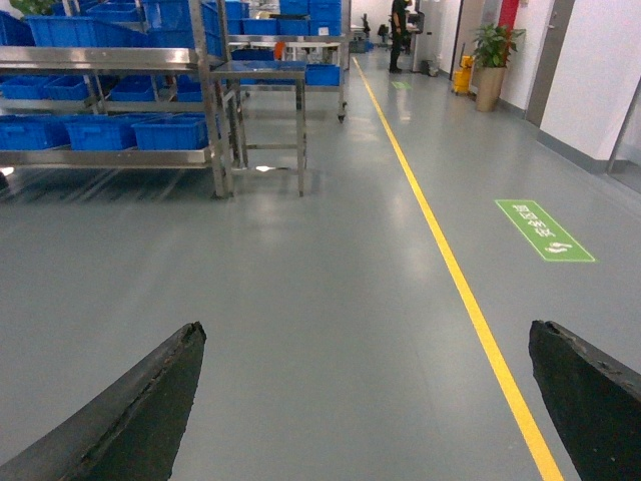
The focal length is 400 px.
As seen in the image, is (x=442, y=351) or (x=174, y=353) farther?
(x=442, y=351)

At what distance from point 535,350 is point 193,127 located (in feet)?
8.201

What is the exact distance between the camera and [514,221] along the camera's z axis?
2.407 metres

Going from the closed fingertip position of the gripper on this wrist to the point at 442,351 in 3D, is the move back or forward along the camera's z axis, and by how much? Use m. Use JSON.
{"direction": "forward", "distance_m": 1.376}

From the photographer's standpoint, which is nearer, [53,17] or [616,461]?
[616,461]

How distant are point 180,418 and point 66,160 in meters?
2.783

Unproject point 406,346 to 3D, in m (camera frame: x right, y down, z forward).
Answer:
(0.294, 0.365, 1.502)

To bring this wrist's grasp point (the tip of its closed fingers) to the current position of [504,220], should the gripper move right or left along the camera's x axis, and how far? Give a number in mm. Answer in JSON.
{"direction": "right", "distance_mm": 1055}

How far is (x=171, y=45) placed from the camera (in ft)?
8.224

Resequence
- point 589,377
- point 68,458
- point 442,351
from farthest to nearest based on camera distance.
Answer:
point 442,351 → point 589,377 → point 68,458

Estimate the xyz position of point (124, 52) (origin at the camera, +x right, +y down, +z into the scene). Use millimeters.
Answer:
(-1048, -1015, 2080)

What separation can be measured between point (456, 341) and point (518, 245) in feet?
2.984

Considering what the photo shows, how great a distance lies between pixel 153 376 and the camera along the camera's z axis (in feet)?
0.255

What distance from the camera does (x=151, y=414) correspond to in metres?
0.075

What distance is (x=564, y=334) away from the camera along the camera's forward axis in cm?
9.3

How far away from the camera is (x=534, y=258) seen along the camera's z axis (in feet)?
6.709

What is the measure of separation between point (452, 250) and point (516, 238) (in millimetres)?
406

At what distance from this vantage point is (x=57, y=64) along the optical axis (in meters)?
2.104

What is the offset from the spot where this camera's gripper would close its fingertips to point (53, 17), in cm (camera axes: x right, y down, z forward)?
(-136.2, -116.7, 189.6)

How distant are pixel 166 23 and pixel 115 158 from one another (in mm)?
893

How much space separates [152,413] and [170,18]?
2.915m

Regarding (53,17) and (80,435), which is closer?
(80,435)

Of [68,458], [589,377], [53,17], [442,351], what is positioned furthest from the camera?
[53,17]

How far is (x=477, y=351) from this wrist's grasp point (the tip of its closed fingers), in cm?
152.1

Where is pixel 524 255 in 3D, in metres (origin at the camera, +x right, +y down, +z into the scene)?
(1.016, 0.034, 2.074)

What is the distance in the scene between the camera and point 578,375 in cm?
8.3

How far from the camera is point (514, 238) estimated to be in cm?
221.5
